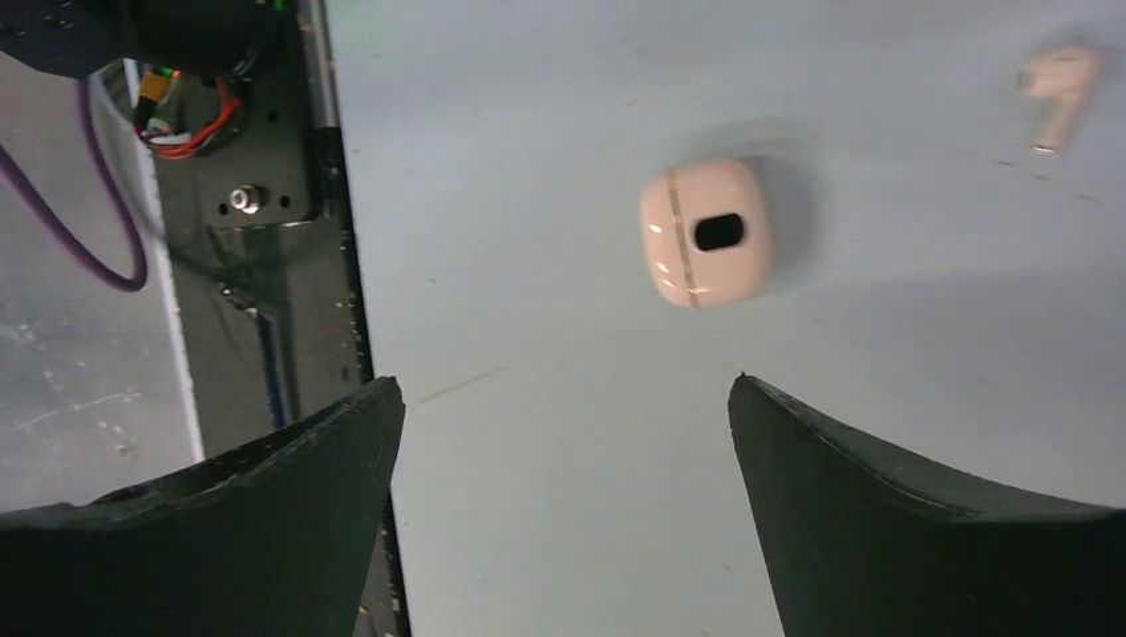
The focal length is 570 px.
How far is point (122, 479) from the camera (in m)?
0.359
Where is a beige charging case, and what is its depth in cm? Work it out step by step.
Pixel: (705, 232)
Opposite edges: (692, 166), (720, 303)
Size in the image = √((720 − 692)² + (303 − 166)²) = 140 px
True size ≈ 5.1 cm
Distance from the camera = focal length × true size ÷ size in the image = 570 × 5.1 ÷ 140 = 20.8 cm
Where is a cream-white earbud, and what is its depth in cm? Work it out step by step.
Pixel: (1057, 76)
Opposite edges: (1020, 76), (1080, 107)
Size in the image = √((1080 − 1020)² + (107 − 76)²) = 68 px
True size ≈ 2.0 cm
Distance from the camera = focal length × true size ÷ size in the image = 570 × 2.0 ÷ 68 = 16.8 cm
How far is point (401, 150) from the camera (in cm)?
26.3
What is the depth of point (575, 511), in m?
0.268
